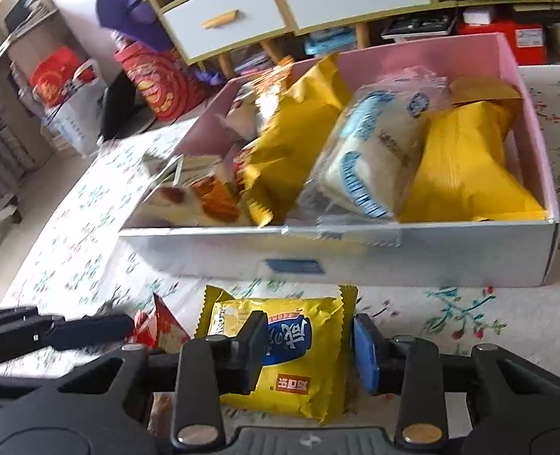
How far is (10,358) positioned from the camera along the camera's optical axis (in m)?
0.164

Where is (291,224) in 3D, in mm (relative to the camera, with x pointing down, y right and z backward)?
(-1, 5, -171)

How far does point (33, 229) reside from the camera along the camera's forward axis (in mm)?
1382

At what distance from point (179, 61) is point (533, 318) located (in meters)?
1.365

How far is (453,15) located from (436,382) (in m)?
0.960

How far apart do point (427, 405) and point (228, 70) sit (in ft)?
3.949

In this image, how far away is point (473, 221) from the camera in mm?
144

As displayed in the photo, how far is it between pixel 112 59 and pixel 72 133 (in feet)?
1.226

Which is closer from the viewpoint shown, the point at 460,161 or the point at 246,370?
the point at 246,370

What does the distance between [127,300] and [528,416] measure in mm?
269

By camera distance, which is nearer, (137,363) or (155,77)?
(137,363)

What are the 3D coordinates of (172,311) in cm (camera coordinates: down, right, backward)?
(5.4, -7.0, -23.8)

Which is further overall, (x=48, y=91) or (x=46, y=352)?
(x=48, y=91)

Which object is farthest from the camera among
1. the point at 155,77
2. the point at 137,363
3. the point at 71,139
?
the point at 71,139

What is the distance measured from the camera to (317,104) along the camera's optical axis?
20.4 centimetres

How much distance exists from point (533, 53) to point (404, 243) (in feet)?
2.974

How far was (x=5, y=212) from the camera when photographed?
152.8 cm

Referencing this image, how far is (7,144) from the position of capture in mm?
1877

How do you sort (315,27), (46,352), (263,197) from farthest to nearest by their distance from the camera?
1. (315,27)
2. (46,352)
3. (263,197)

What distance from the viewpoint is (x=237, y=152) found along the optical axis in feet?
1.077

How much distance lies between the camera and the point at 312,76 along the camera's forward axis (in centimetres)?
20.4

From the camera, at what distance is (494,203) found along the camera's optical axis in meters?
0.139

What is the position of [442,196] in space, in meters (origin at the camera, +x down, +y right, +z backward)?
(-0.014, 0.069, -0.153)
